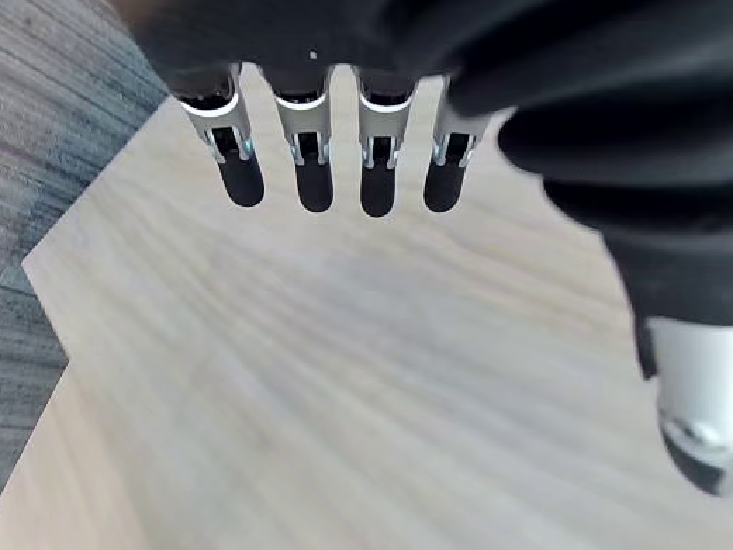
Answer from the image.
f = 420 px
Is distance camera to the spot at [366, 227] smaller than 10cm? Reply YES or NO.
NO
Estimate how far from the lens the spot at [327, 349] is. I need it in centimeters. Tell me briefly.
27.8cm.
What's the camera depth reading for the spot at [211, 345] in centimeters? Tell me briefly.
Somewhere near 33.0cm.
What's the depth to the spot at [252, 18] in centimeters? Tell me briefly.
Close to 6.4cm.
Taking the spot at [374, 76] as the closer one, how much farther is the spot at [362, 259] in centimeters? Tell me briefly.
Estimated 16.9cm.
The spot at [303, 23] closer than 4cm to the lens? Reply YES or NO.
NO
